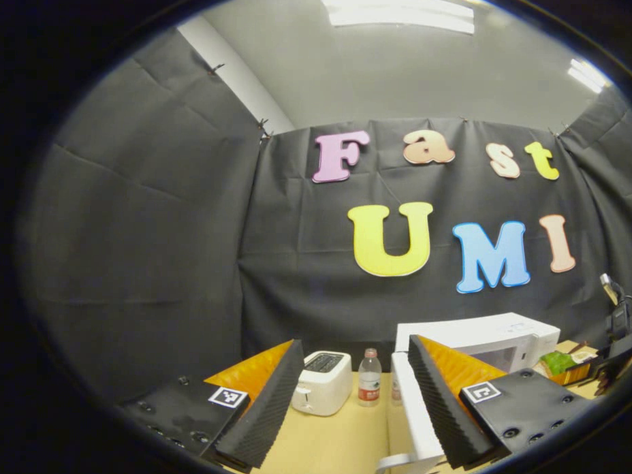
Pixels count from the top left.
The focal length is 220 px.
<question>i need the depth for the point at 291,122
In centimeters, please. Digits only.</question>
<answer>266.0</answer>
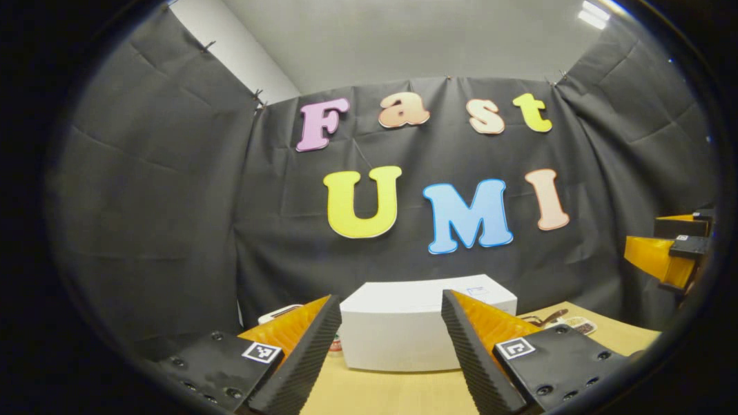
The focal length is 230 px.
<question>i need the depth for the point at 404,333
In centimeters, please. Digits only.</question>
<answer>43.7</answer>
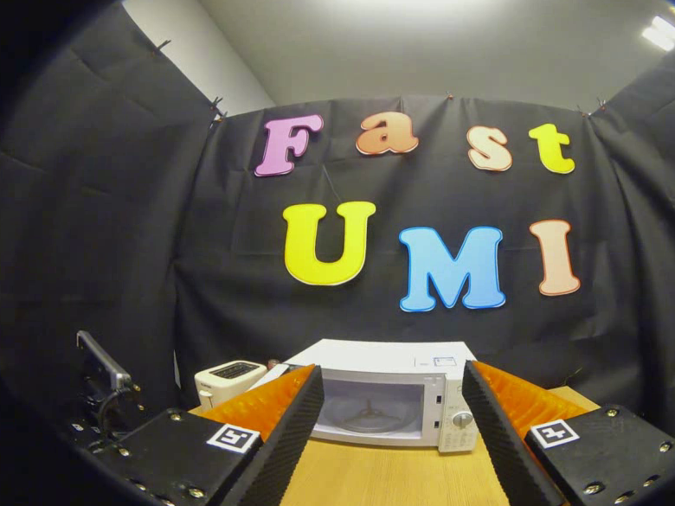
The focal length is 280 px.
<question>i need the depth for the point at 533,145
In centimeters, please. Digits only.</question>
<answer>84.4</answer>
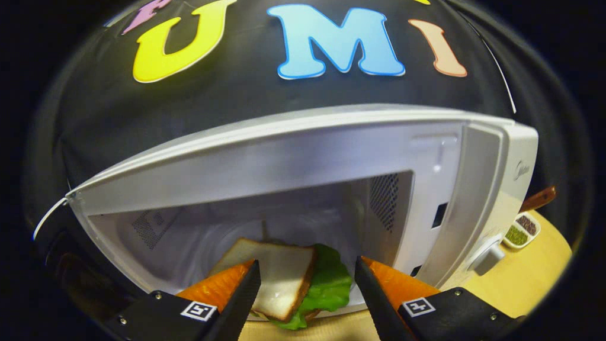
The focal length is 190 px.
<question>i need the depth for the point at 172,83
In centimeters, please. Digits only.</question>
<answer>34.0</answer>
